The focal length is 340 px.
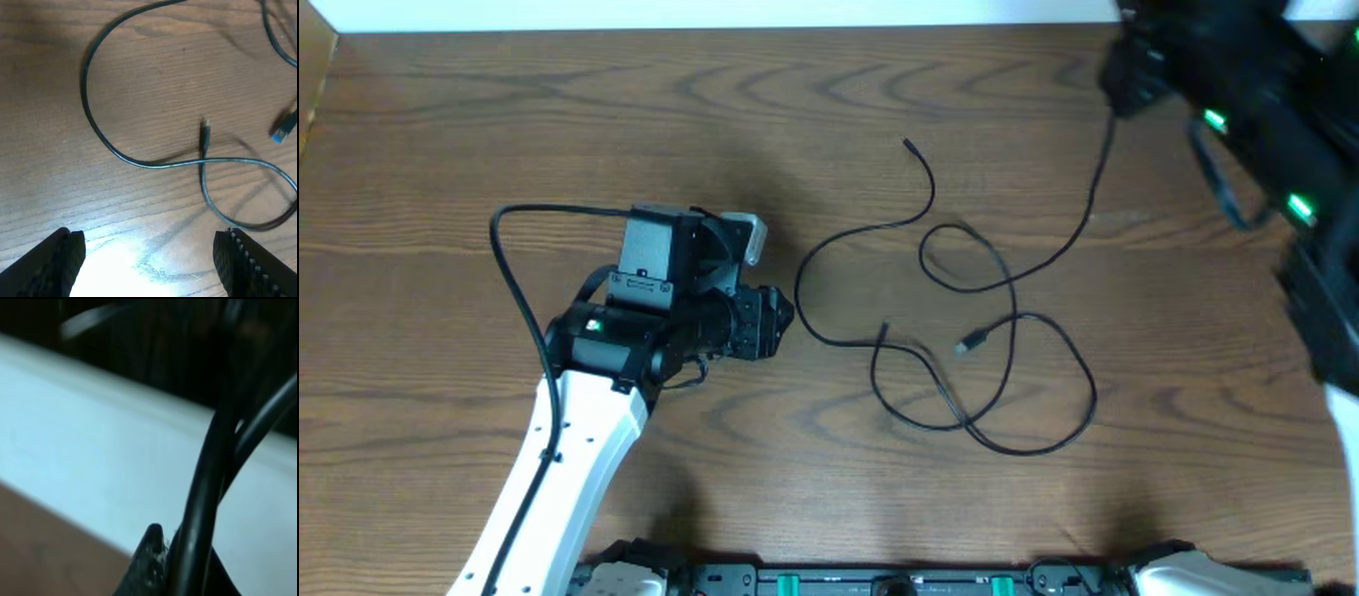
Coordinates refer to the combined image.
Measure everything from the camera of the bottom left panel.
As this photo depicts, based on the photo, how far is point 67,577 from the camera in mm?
725

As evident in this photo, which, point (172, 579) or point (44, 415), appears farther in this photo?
point (44, 415)

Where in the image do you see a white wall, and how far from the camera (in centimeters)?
(44, 421), 75.2 centimeters

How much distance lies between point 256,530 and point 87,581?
361 millimetres

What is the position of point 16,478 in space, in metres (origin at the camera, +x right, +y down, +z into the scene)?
(-0.336, 0.077, 0.898)

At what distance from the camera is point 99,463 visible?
719mm

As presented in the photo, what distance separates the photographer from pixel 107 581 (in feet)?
2.379

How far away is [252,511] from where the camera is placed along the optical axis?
22.95 inches

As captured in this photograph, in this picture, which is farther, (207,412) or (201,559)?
(207,412)

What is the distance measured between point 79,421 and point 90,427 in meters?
0.027

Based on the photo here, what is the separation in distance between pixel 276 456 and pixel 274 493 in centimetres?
6.4

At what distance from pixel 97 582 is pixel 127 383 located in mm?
410

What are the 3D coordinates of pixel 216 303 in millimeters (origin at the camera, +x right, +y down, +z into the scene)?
(112, -238, 550)

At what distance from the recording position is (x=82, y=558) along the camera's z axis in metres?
0.766

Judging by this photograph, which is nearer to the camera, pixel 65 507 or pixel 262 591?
pixel 262 591

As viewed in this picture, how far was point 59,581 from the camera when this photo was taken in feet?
2.351

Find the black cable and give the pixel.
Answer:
[202,496]

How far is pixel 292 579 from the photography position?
60.1 centimetres

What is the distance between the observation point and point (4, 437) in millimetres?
848
